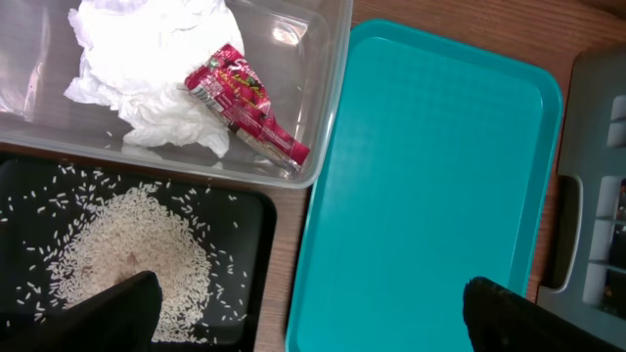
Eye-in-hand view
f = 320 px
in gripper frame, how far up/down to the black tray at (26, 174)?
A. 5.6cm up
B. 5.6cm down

B

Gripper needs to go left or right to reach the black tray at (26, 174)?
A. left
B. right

A

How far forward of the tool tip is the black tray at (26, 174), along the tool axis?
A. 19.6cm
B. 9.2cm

A

